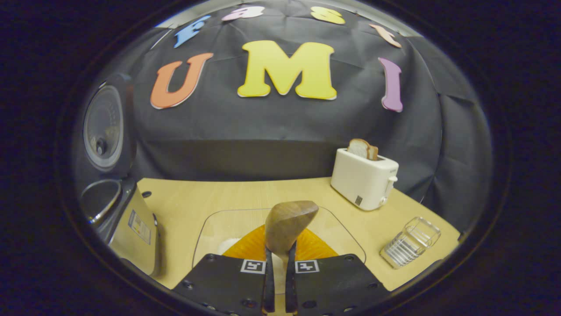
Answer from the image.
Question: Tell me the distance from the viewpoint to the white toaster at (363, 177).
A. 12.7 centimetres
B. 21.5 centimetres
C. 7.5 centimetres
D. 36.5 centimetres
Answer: D

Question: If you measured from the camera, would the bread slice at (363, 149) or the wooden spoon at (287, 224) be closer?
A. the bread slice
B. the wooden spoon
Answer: B

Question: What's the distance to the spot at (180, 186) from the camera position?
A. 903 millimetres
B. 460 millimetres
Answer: B

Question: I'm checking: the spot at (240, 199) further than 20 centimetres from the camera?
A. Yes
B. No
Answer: A

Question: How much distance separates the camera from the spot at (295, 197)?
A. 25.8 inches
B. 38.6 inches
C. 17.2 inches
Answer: C

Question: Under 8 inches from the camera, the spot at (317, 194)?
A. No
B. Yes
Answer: A

